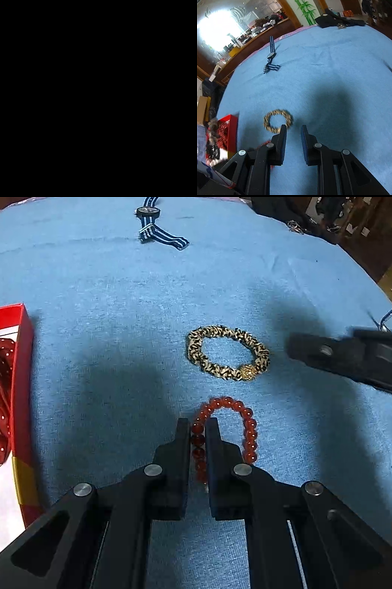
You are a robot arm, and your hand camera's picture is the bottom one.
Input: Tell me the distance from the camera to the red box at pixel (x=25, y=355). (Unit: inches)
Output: 5.1
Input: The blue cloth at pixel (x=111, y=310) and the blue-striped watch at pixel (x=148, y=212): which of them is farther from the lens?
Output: blue-striped watch
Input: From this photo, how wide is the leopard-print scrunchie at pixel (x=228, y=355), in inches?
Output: 2.7
